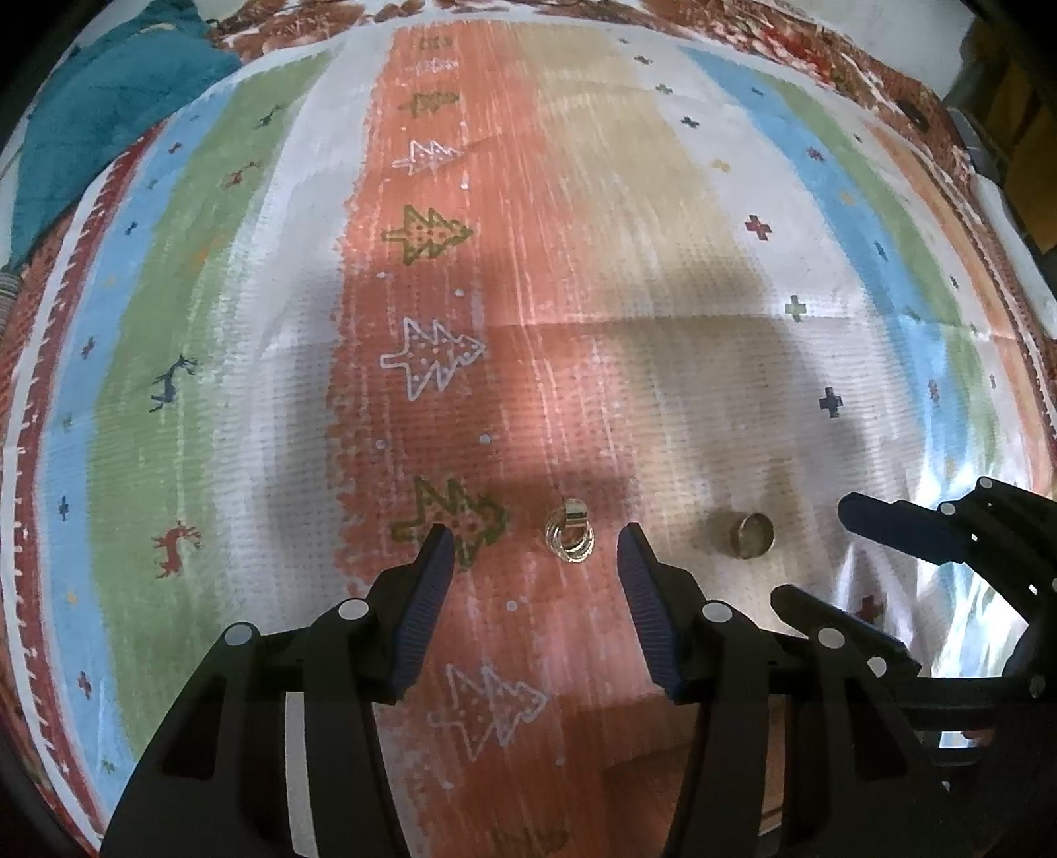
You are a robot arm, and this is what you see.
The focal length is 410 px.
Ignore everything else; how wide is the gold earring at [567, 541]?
Roughly 1.8 centimetres.

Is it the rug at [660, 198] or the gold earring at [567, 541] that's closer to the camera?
The gold earring.

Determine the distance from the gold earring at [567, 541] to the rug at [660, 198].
Roughly 19.1 centimetres.

